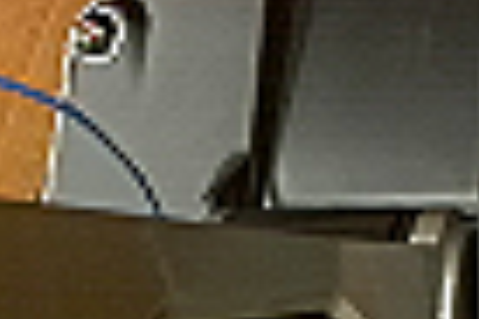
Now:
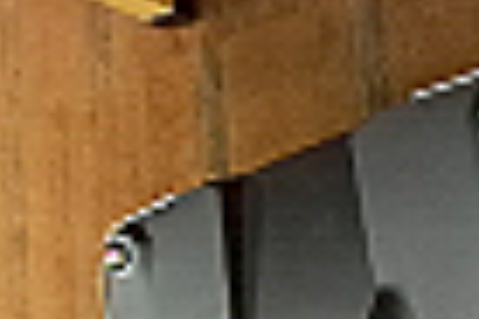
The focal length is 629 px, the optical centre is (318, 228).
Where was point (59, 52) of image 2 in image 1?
out of view
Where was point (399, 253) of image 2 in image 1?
out of view
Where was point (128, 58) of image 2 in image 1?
out of view
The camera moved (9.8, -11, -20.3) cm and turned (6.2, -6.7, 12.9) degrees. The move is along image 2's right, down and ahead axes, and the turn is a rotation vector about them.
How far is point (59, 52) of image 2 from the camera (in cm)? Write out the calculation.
Same point in image 1: out of view, so can't triangulate
Depth by eye ≈ 136.3 cm
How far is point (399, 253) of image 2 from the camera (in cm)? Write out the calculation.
Same point in image 1: out of view, so can't triangulate
Depth by eye ≈ 60.3 cm
